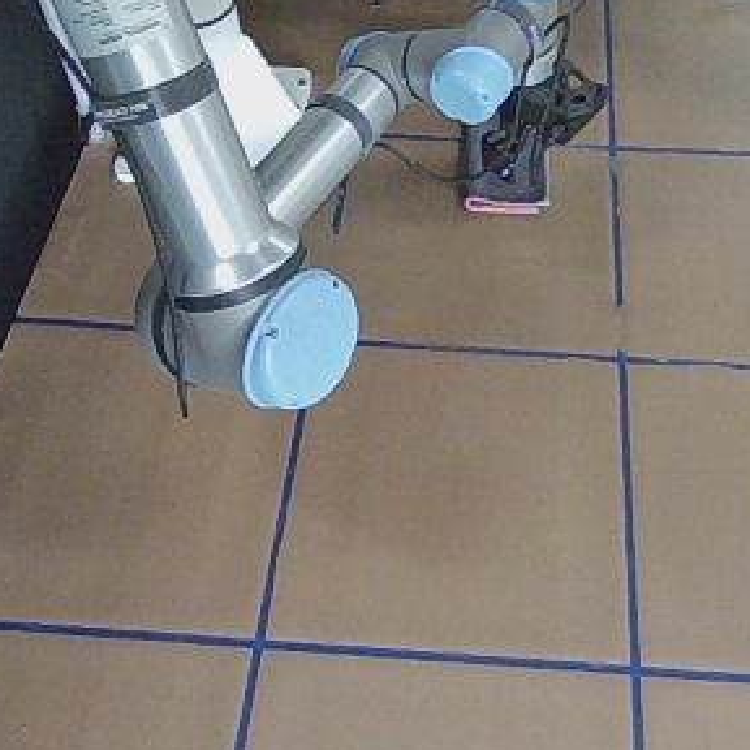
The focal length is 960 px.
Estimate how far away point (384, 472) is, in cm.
113.9
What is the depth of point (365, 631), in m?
1.027
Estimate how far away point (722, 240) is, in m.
1.351
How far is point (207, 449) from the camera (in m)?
1.157
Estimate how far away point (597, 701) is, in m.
0.985
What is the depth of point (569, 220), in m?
1.378
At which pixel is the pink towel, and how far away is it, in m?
(477, 204), 1.390 m
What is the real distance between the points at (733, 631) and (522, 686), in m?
0.235
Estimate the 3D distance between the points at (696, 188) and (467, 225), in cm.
34.5
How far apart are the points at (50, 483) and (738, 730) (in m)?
0.810
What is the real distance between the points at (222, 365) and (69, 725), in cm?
46.1
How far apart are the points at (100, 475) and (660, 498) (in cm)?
66.0
